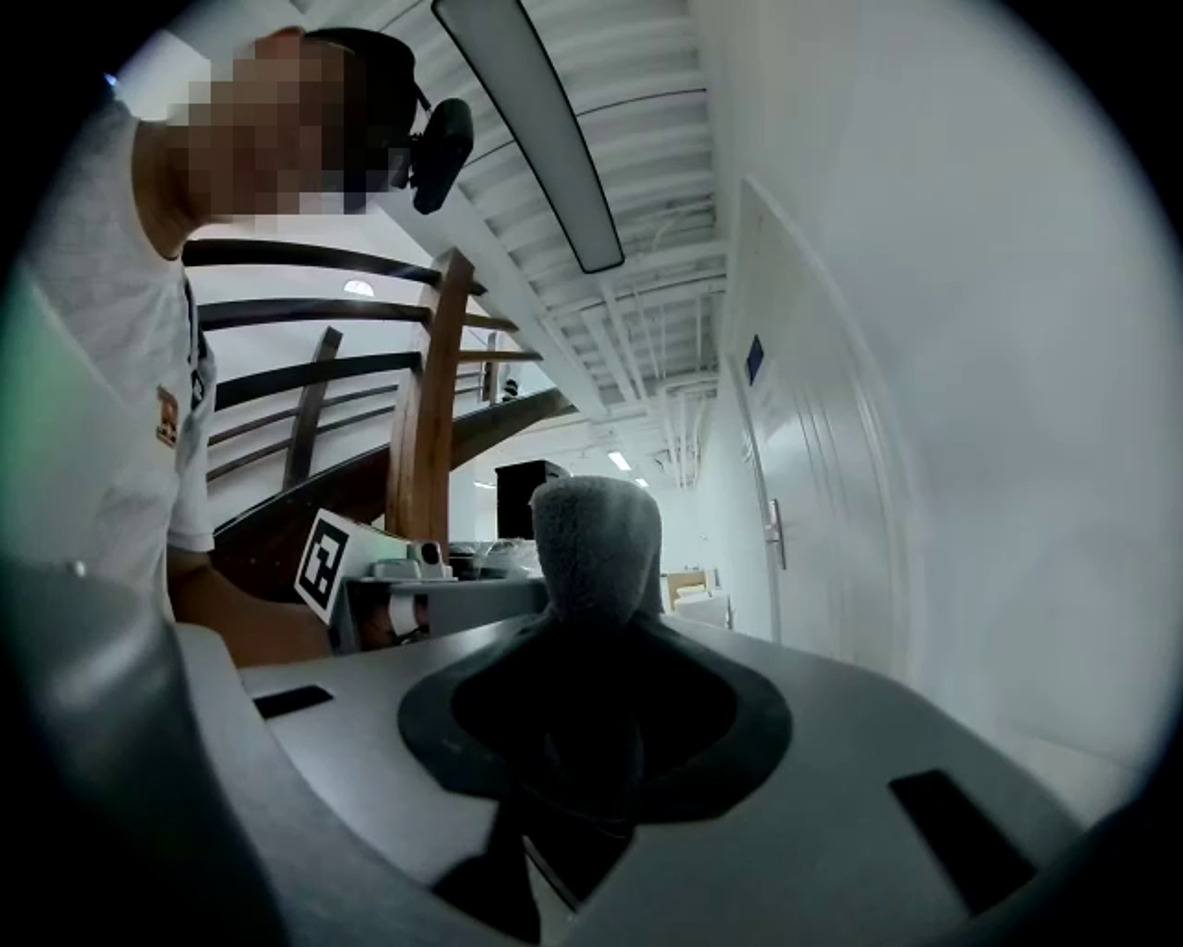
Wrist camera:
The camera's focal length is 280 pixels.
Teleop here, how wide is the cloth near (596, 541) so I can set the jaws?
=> 4.4 cm
